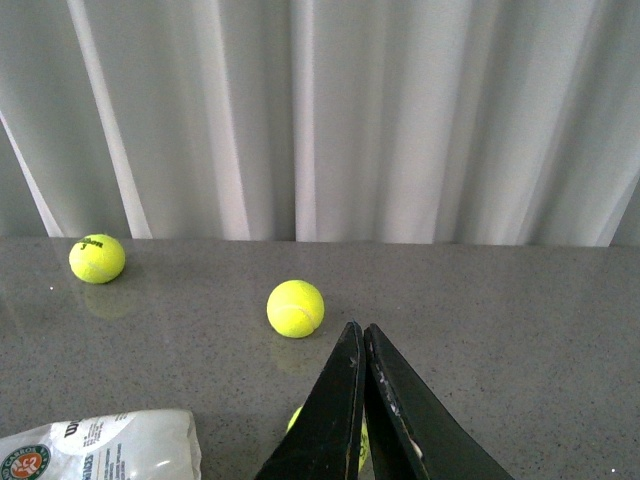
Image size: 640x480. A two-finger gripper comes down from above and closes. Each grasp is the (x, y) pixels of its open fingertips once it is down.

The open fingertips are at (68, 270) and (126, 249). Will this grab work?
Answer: Yes

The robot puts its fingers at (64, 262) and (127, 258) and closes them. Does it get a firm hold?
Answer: Yes

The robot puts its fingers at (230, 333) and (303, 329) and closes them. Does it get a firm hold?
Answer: No

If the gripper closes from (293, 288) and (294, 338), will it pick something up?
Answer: Yes

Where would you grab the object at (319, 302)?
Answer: [[262, 312], [329, 308]]

